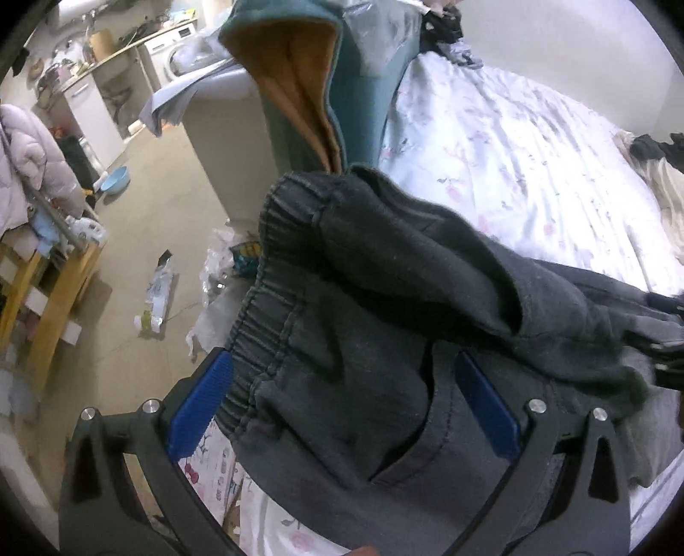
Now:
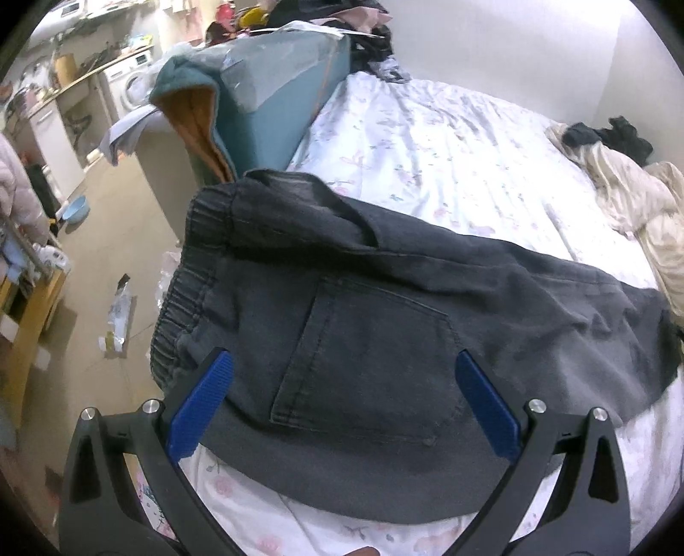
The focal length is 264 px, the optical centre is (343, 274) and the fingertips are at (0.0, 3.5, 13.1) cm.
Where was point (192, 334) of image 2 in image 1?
[275, 379]
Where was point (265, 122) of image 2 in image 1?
[382, 94]
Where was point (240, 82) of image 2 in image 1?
[368, 31]
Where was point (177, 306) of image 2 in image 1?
[252, 340]
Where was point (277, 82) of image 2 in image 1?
[395, 44]
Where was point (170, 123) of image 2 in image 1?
[249, 76]
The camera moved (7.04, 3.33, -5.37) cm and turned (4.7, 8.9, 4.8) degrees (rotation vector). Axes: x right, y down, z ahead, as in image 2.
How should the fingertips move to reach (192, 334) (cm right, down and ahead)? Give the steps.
In image 1: (275, 379)
Lens distortion: large, but it has little effect on this depth
With the camera's turn undone = (275, 379) rotated by (-4.7, -8.9, -4.8) degrees = (236, 419)
Parallax in y = 419 - 334 = 85 px
Pixels from centre = 419 - 274 = 145 px
Depth = (focal length × move down - pixels from centre × move ahead) / parallax = (264 × 3.33 - 145 × (-5.37)) / 85 = (879.12 - (-778.65)) / 85 = 1657.77 / 85 = 19.5 cm
Right of the camera ≈ -13.0 cm
Down from the camera ≈ 5.1 cm
Offset = (right, down, depth) - fingertips = (-13.0, 5.1, 19.5) - (0.0, 3.5, 13.1) = (-13.0, 1.6, 6.4) cm
Between the fingers? no
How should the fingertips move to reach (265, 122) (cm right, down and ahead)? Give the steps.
In image 1: (382, 94)
Lens distortion: too large to triangulate
Depth ≈ 22.5 cm
Right of the camera ≈ -7.8 cm
Down from the camera ≈ -15.2 cm
Offset = (right, down, depth) - fingertips = (-7.8, -15.2, 22.5) - (0.0, 3.5, 13.1) = (-7.8, -18.7, 9.4) cm
Between the fingers? no
